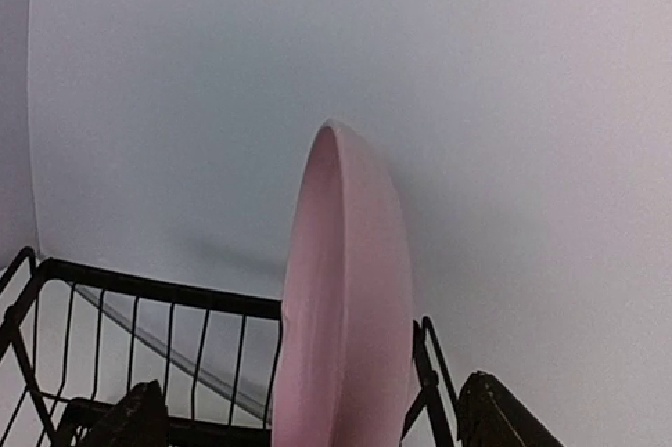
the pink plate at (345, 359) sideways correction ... Right: 0.8 cm.
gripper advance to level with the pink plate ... 1.7 cm.
